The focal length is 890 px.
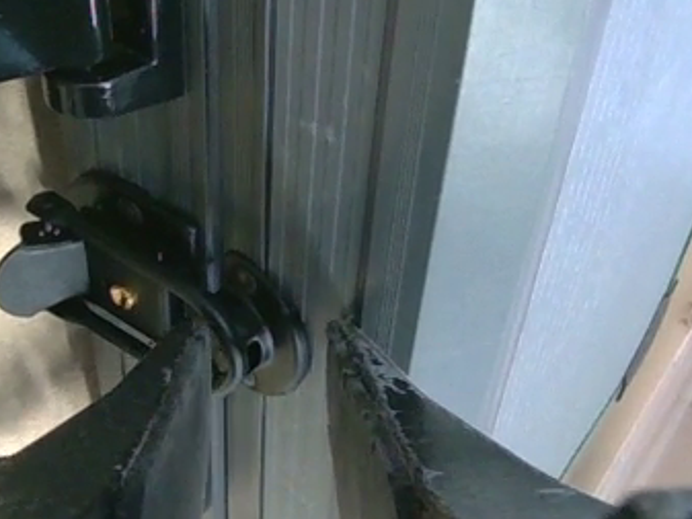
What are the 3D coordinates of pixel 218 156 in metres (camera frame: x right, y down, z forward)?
(-0.021, -0.017, 0.146)

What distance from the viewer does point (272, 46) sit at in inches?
4.92

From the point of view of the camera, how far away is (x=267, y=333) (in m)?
0.152

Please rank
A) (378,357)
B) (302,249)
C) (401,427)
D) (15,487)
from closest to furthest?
(15,487) → (401,427) → (378,357) → (302,249)

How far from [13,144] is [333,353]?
0.271ft

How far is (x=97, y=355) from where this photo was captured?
213 mm

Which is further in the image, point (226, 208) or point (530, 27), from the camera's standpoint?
point (226, 208)

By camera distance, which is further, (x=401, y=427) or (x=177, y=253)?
(x=177, y=253)

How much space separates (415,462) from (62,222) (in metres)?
0.103

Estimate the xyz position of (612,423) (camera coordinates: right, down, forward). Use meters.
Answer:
(0.125, 0.077, 0.436)

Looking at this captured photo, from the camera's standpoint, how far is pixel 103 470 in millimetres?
82

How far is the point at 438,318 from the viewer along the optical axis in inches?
5.53

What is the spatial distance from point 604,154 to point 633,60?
0.074 feet

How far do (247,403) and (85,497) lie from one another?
0.099 metres

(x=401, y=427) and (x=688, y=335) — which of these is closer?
(x=401, y=427)

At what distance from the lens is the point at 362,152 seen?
12.5cm

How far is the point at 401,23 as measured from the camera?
109mm

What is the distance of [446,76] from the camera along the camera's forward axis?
110 millimetres

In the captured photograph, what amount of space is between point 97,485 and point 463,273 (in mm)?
77

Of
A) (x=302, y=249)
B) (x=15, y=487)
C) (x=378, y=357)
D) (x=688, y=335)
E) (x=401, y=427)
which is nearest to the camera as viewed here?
(x=15, y=487)

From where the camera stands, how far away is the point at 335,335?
13.7 centimetres

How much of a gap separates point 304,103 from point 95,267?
0.219 feet

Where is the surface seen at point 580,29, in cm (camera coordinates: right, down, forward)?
(3.4, -3.4, 13.0)
